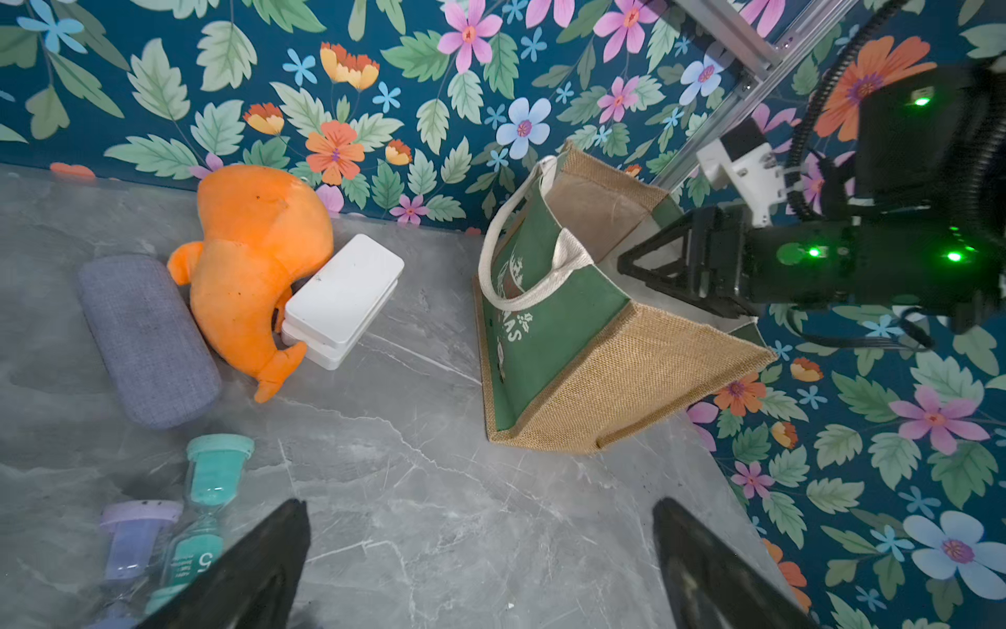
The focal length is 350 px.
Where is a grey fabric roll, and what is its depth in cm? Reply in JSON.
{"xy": [159, 361], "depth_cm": 27.4}
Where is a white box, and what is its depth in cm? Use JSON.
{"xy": [333, 308], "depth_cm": 35.2}
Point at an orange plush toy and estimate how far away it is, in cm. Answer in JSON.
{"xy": [267, 226], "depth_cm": 33.1}
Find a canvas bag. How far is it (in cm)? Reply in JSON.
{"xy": [595, 363], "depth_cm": 30.5}
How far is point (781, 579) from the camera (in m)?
0.53
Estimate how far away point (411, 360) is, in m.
0.42
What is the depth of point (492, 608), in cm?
32.5
